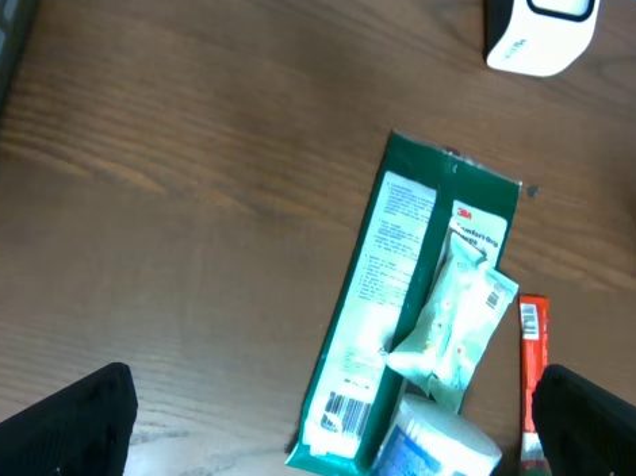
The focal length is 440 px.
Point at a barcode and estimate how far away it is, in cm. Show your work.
Location: (347, 410)
Edge pixels: (325, 409), (364, 421)
Size in the image = sqrt((364 - 325)^2 + (421 - 409)^2) = 41 px
Physical size ≈ 3.4 cm
Depth = focal length * physical size / size in the image = 440 * 3.4 / 41 = 36.5 cm
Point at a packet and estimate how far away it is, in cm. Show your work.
Location: (437, 354)
Edge pixels: (420, 387), (484, 255)
Size in the image = sqrt((484 - 420)^2 + (387 - 255)^2) = 147 px
Physical size ≈ 12.8 cm
Depth = focal length * physical size / size in the image = 440 * 12.8 / 147 = 38.3 cm
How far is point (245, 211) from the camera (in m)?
0.376
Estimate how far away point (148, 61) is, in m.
0.375
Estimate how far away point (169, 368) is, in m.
0.346
